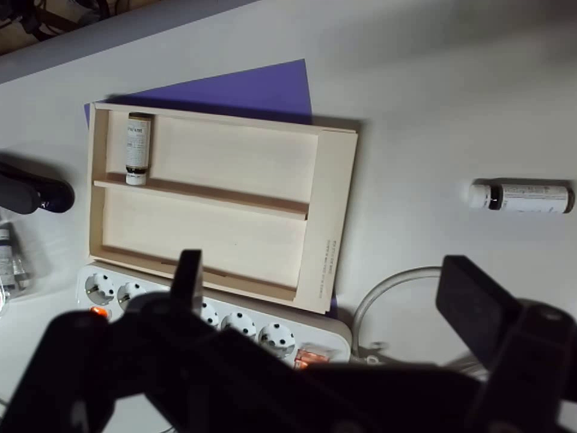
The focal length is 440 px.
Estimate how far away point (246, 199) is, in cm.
47.4
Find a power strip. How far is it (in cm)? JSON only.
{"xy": [284, 329], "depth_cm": 46.6}
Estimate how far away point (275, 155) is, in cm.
45.7
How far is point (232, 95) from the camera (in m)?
0.46
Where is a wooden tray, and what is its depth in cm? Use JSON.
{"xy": [241, 199], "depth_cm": 47.5}
